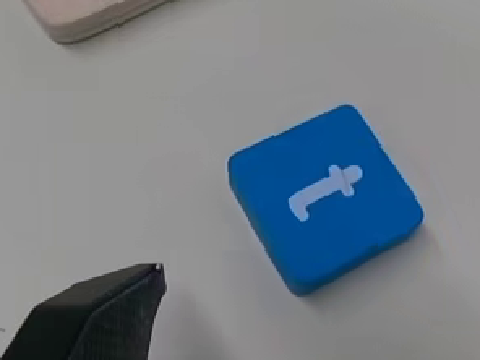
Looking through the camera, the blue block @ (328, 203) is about 5 in away.
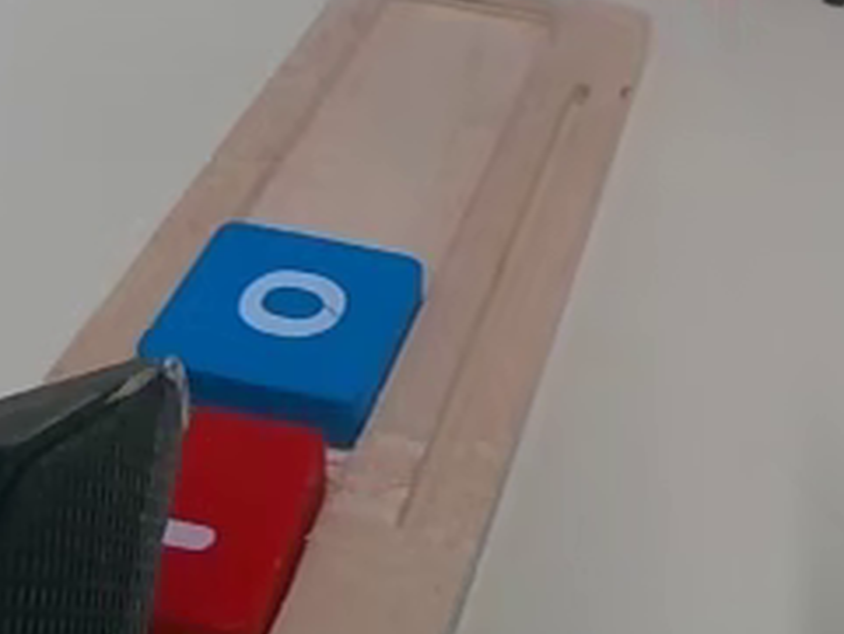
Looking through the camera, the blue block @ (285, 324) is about 7 in away.
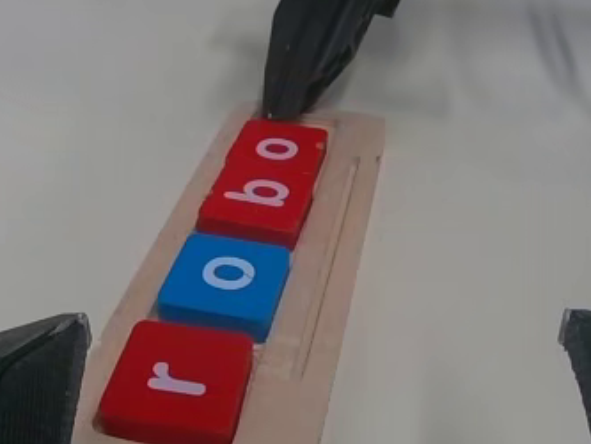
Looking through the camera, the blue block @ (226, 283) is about 7 in away.
